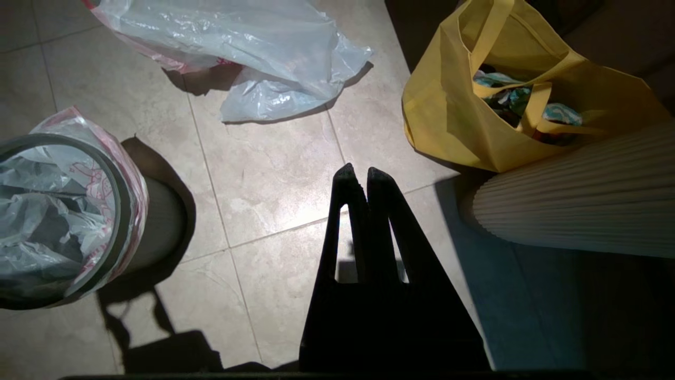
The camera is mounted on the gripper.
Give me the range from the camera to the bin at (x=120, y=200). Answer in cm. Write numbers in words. fifty centimetres
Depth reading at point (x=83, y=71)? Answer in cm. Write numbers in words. eighty-one centimetres
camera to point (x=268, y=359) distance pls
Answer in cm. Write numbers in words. seventy-three centimetres
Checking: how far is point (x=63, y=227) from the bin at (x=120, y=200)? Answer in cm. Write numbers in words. seventeen centimetres
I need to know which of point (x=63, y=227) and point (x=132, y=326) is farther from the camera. point (x=132, y=326)
